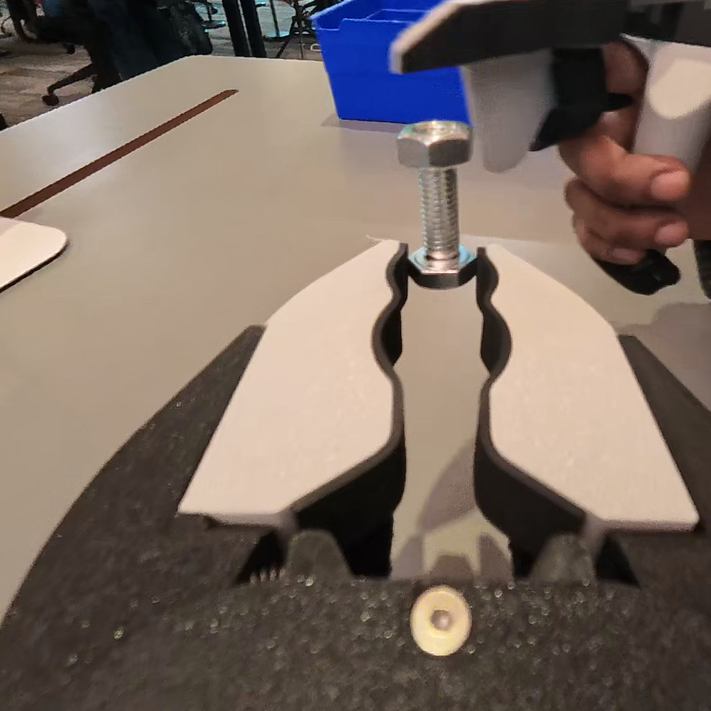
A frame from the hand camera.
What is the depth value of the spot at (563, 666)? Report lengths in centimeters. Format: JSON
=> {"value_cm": 4.8}
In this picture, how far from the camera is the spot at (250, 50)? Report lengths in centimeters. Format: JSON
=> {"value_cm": 309.6}
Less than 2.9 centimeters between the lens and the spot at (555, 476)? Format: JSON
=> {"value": false}
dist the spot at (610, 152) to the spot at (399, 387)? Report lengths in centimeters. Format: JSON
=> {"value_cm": 14.3}
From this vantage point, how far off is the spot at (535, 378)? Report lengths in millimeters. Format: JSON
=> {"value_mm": 81}
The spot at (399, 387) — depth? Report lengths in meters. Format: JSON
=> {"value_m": 0.083}
